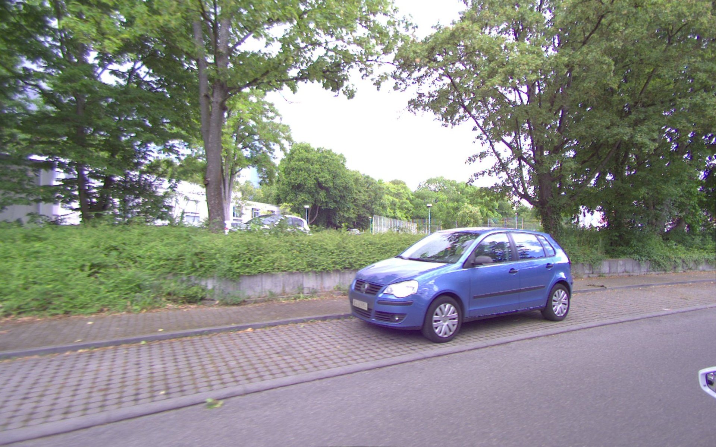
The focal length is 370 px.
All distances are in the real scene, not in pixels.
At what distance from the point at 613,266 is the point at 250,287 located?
1154 cm

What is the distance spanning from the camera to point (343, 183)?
60.1 metres

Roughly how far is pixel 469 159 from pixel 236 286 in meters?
9.15

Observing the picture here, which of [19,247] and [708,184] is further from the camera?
[708,184]

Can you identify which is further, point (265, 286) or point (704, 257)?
point (704, 257)

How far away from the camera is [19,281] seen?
5785 millimetres

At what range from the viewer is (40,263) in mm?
5656

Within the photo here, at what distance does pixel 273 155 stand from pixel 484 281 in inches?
1228

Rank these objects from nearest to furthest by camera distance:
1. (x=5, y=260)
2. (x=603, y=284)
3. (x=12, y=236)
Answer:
1. (x=5, y=260)
2. (x=12, y=236)
3. (x=603, y=284)

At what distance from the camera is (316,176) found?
196ft

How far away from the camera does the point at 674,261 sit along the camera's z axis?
43.1 feet

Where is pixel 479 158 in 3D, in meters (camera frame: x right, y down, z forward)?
(4.02, -2.21, 12.41)

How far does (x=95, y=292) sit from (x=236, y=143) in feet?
88.2

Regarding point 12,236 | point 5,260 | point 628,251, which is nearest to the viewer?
point 5,260

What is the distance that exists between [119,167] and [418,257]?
29.4 ft

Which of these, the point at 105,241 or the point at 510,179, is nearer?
the point at 105,241

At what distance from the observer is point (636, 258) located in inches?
486

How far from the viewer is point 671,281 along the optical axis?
10.4 meters

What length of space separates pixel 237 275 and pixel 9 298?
3222 mm

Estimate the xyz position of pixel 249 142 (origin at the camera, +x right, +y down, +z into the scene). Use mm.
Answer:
(-10627, -7654, 35084)

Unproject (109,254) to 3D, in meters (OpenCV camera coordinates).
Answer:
(-4.52, 0.49, 6.58)

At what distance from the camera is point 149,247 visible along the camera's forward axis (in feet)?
23.5

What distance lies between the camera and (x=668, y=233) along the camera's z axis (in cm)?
1672
